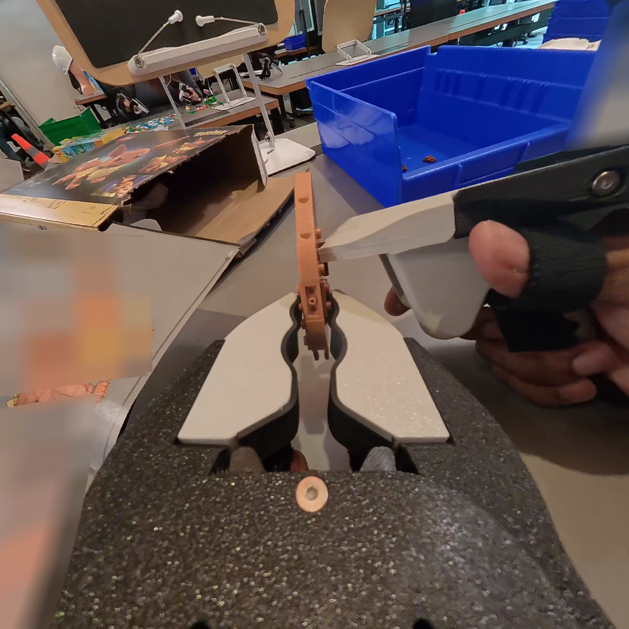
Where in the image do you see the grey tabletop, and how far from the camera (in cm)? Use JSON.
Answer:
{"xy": [357, 194], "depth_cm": 35.6}

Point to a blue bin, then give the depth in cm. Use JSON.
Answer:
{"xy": [459, 119], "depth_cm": 39.8}

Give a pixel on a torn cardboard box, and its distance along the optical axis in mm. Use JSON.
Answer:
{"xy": [142, 160], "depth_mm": 342}

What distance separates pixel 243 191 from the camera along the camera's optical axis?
40.9cm

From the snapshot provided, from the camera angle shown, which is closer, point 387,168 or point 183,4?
point 387,168

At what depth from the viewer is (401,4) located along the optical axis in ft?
13.318

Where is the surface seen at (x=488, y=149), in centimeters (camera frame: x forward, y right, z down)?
(26.1, 17.2, -16.3)

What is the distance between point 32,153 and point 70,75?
1522 millimetres

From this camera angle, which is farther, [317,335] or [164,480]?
[317,335]

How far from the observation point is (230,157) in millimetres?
413

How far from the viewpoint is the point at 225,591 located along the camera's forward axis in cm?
3.9

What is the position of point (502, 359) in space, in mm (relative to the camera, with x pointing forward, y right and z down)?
(141, 101, 24)

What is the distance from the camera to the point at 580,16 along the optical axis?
61.3 centimetres

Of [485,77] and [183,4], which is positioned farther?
[183,4]

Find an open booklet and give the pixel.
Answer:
[153,265]

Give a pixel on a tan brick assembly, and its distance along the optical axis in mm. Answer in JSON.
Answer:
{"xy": [306, 245], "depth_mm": 111}

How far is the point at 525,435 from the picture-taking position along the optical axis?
14.6 centimetres

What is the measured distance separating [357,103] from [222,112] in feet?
5.260

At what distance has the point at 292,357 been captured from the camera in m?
0.107

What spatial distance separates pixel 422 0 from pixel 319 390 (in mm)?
3485

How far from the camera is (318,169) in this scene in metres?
0.432

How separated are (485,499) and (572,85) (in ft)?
1.345
